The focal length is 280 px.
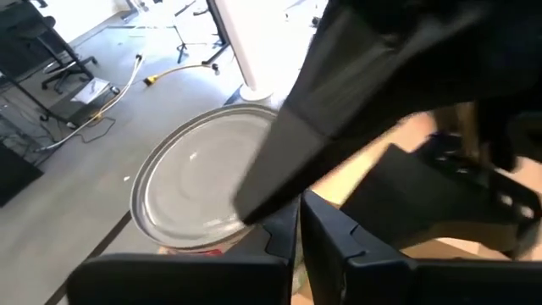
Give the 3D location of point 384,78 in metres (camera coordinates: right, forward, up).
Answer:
(0.025, 0.061, 0.017)

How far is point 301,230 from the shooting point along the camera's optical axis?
96 millimetres

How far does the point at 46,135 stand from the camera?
2.319m

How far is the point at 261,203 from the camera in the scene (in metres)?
0.075

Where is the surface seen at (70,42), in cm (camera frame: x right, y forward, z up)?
(-265.8, 355.4, 147.4)

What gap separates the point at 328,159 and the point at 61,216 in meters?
2.192

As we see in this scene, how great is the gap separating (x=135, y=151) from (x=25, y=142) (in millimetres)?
1002

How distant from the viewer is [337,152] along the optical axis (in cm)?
6.9

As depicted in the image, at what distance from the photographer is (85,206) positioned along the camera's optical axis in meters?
1.741

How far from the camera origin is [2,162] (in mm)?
1895

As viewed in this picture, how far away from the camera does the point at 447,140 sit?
0.394 ft

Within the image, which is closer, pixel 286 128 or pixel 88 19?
pixel 286 128

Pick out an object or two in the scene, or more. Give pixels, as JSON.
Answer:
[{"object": "green label", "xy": [190, 181]}]

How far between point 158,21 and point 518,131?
4.289 metres

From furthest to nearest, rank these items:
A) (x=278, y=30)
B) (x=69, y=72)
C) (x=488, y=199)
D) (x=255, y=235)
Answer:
(x=69, y=72), (x=278, y=30), (x=488, y=199), (x=255, y=235)

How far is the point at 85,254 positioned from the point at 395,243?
6.014 ft

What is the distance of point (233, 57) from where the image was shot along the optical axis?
8.456 feet

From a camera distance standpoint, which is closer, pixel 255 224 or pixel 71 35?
pixel 255 224
